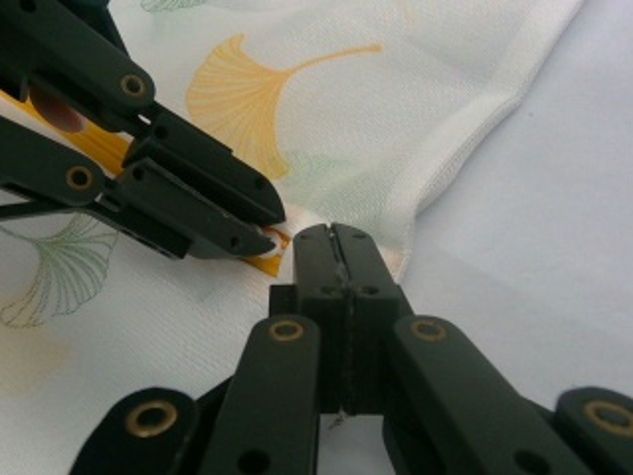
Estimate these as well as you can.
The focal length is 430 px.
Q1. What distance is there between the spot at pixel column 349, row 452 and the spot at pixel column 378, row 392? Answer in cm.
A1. 2.4 centimeters

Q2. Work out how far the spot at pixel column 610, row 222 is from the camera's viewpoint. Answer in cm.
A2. 10.6 centimeters

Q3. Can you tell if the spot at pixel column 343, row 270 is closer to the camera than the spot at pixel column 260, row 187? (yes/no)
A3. yes

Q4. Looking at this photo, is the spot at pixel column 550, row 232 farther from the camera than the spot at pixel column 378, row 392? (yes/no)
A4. yes

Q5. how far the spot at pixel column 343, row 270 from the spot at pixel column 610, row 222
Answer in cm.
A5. 7.1 centimeters

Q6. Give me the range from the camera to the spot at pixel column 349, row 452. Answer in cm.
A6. 8.8 centimeters

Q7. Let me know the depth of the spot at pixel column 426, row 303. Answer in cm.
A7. 10.6 centimeters

